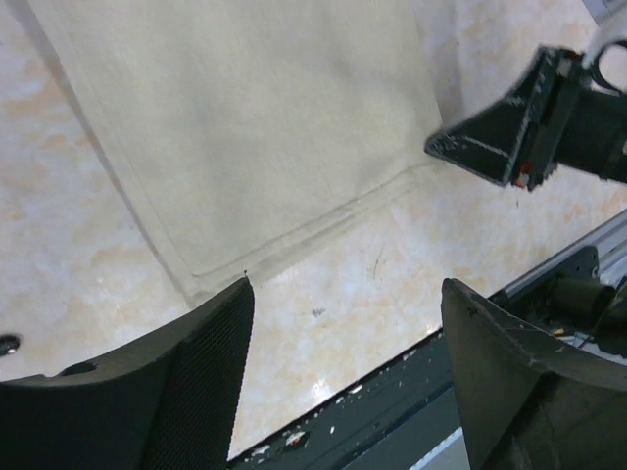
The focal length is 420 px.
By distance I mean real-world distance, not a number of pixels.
Query: For the log: distance between pixel <334, 95> and pixel <507, 78>?
Result: Approximately 21.1 cm.
Query: What depth would a depth sensor at the camera report for pixel <189, 145>?
Result: Approximately 28.1 cm.
Query: Which one is less deep in the scene, pixel <263, 139> or pixel <507, 78>?
Result: Pixel <263, 139>.
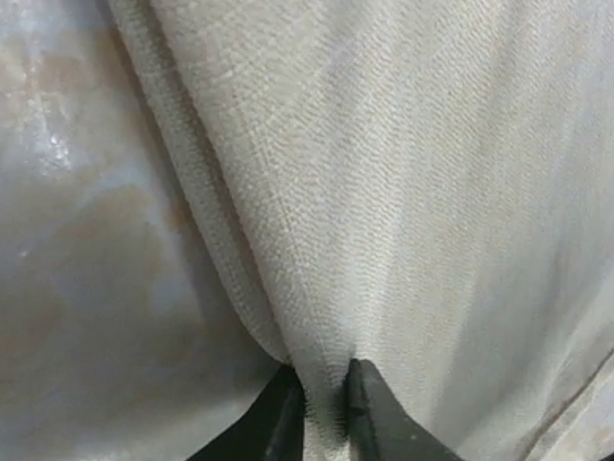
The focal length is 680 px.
Query: For the log: distance between pixel <313, 218> and pixel <119, 349>?
Result: Approximately 4.2 cm.
Query: What depth would a depth sensor at the camera report for pixel <441, 93>?
Result: Approximately 14.6 cm.
Query: Which one is less deep in the scene, pixel <546, 356> or pixel <365, 93>?
Result: Pixel <365, 93>.
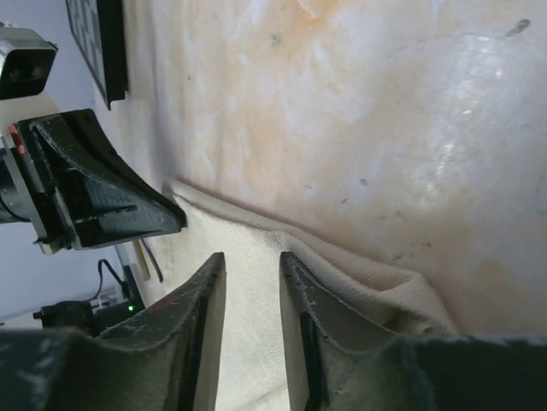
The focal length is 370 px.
Query: For the log: distance between pixel <214, 34> and pixel <496, 40>?
Result: Approximately 13.9 cm.
Query: What depth would a depth sensor at the camera report for pixel <214, 34>?
Result: Approximately 18.0 cm.
Query: Which one is less deep in the scene, pixel <496, 40> or pixel <20, 70>?
Result: Pixel <496, 40>.
